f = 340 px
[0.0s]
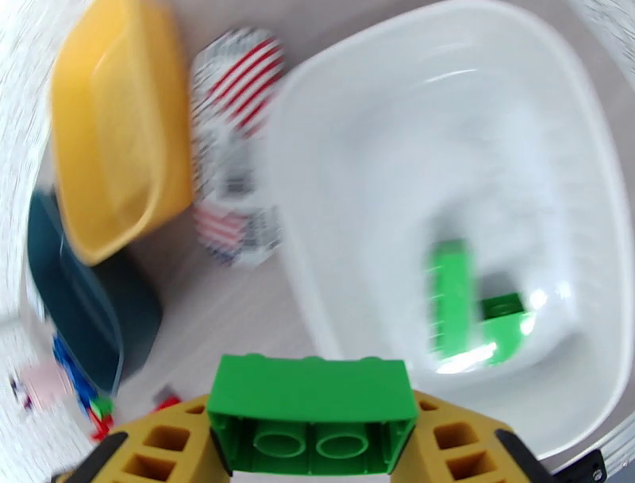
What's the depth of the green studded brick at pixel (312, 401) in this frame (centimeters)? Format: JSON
{"answer_cm": 6.6}
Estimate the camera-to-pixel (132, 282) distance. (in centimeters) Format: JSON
{"answer_cm": 27.9}
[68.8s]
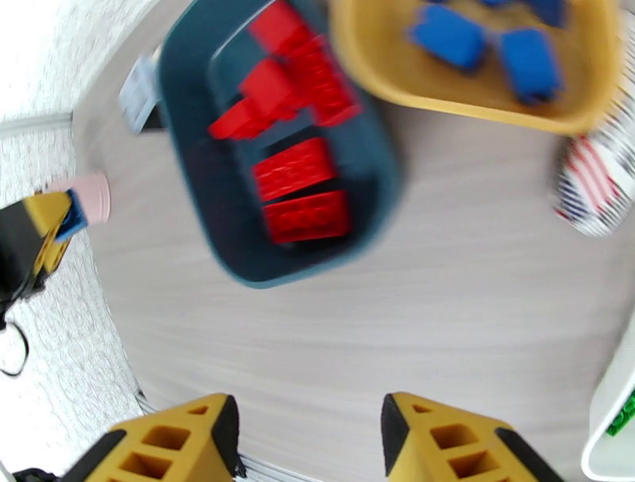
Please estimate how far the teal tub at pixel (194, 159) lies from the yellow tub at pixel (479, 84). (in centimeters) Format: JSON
{"answer_cm": 22.8}
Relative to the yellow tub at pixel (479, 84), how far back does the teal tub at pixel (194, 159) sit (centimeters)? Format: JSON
{"answer_cm": 8.6}
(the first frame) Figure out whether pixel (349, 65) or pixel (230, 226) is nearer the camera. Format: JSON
{"answer": "pixel (349, 65)"}
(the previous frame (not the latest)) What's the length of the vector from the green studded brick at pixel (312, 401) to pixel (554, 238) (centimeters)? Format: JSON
{"answer_cm": 17.9}
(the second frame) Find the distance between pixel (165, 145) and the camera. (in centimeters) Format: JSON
{"answer_cm": 36.6}
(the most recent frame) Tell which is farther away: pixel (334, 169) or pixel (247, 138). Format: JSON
{"answer": "pixel (247, 138)"}
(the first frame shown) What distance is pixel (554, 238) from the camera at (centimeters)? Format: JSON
{"answer_cm": 16.2}
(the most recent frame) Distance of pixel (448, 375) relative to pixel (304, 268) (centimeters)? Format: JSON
{"answer_cm": 15.1}
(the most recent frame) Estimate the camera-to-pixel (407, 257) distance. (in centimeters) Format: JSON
{"answer_cm": 24.3}
